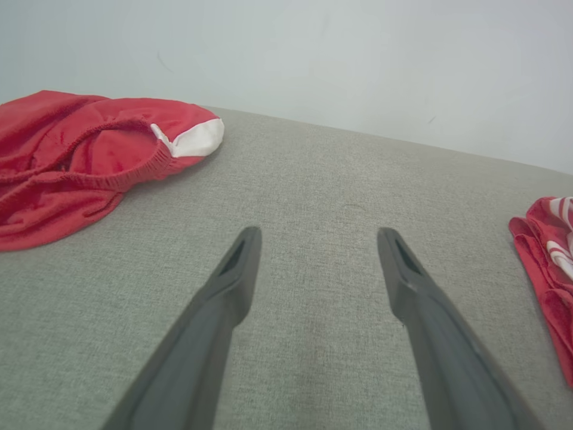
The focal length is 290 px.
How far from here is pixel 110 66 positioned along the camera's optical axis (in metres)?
0.62

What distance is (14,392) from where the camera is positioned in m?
0.15

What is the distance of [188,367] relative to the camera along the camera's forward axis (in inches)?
2.45

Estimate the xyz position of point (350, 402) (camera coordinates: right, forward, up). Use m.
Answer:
(0.036, 0.155, -0.106)

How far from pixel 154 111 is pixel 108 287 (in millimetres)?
193

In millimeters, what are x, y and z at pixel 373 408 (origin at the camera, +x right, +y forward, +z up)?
(49, 153, -109)

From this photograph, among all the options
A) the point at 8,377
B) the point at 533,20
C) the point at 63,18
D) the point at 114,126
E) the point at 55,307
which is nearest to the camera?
the point at 8,377

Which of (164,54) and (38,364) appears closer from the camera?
(38,364)

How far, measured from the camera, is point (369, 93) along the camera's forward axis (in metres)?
0.59

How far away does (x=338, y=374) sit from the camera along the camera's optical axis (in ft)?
0.54

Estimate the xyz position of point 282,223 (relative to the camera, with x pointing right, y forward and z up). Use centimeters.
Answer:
(-0.3, 24.6, -0.7)

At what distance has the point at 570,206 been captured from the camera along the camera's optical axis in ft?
0.72

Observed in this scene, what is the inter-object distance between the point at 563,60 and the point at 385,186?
554 mm

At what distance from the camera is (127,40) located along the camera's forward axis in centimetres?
59.6

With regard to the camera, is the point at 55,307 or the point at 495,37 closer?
the point at 55,307

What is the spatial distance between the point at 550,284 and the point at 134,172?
1.125 ft

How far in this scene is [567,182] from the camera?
392 millimetres

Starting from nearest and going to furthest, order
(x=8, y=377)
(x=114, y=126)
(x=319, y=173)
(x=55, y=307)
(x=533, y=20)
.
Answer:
(x=8, y=377) < (x=55, y=307) < (x=114, y=126) < (x=319, y=173) < (x=533, y=20)

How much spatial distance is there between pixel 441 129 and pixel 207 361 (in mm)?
693

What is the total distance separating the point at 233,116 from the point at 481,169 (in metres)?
0.36

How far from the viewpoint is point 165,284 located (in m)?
0.20

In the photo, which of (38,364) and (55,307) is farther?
(55,307)

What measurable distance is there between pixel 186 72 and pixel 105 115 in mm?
381
